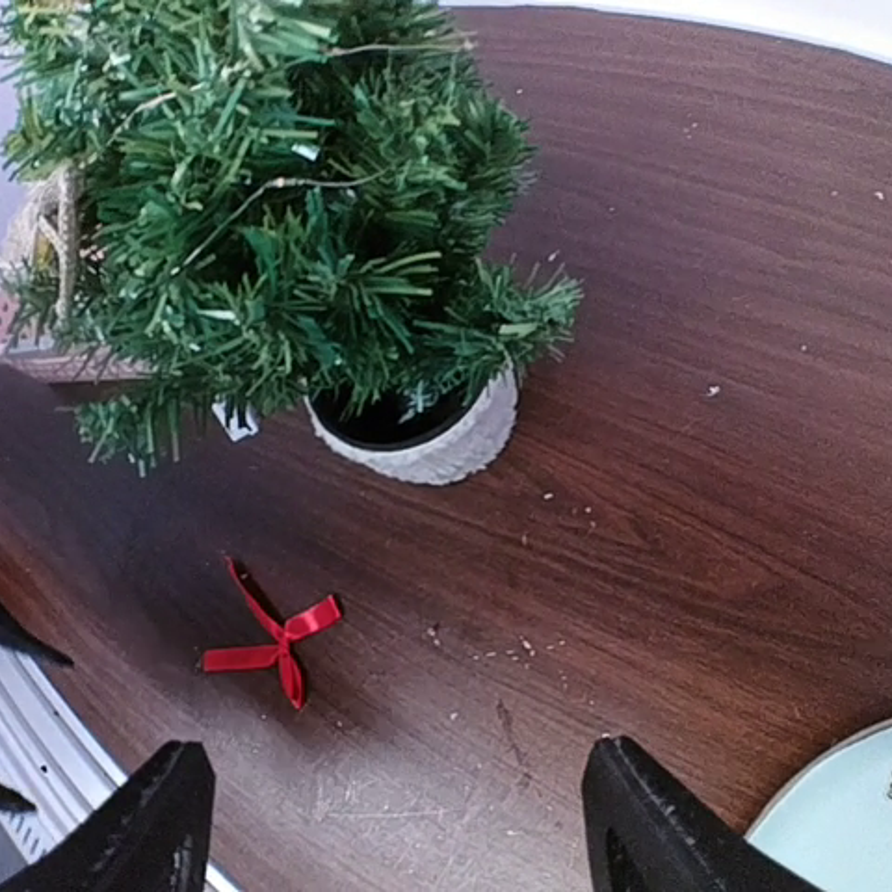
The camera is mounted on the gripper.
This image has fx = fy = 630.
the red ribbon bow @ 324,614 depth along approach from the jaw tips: 0.20 m
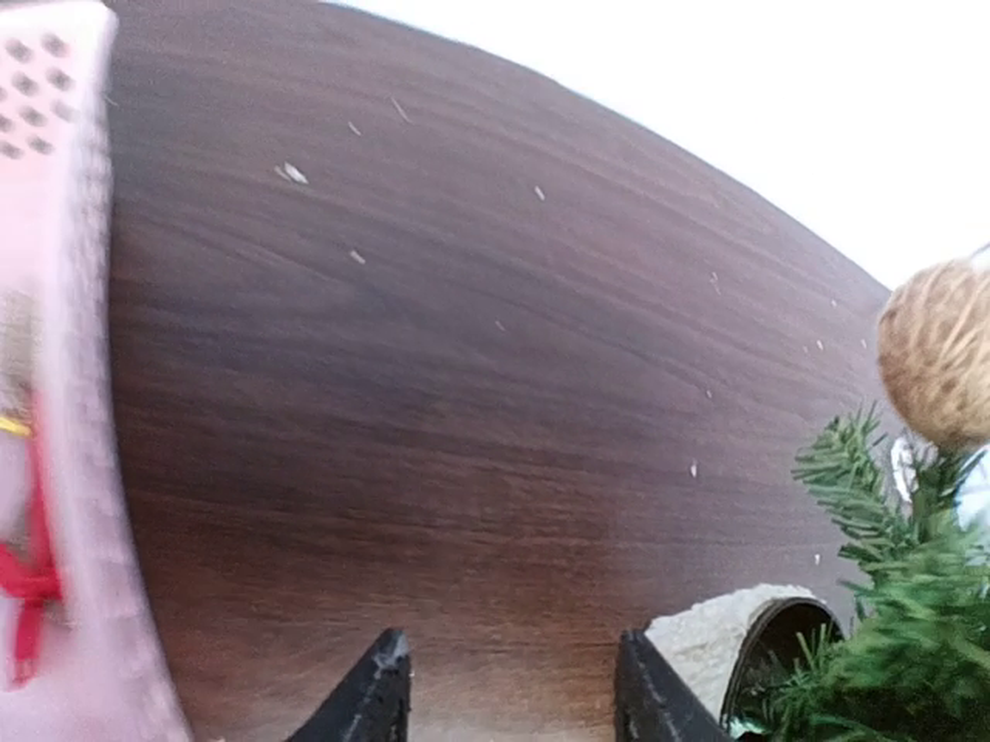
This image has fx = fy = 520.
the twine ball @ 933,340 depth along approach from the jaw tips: 0.04 m
